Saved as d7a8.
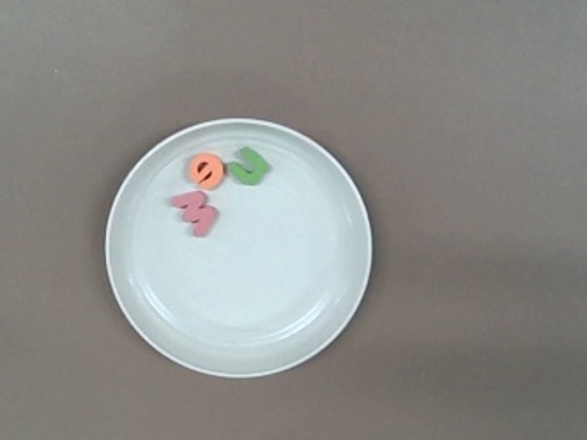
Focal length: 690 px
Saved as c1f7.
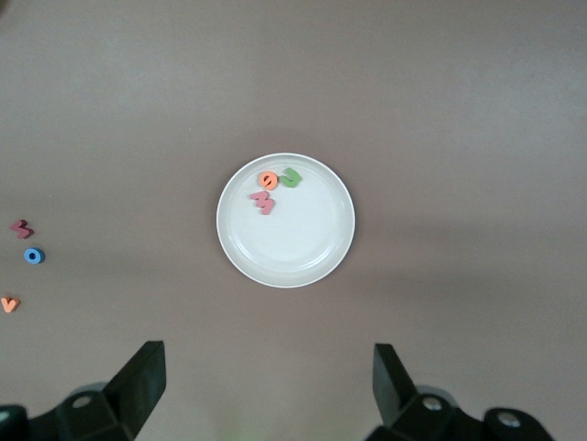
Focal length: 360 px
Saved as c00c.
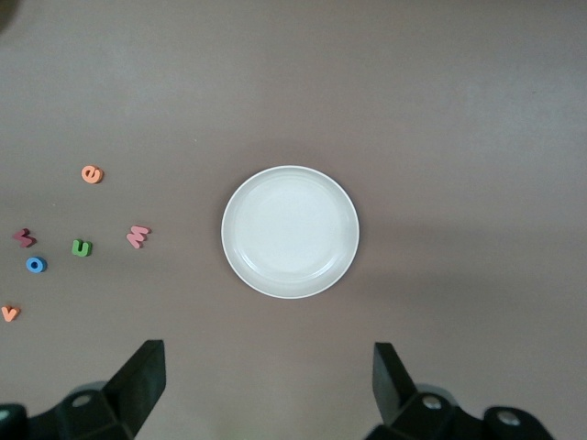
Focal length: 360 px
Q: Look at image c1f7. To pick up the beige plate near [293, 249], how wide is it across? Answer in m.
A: 0.199
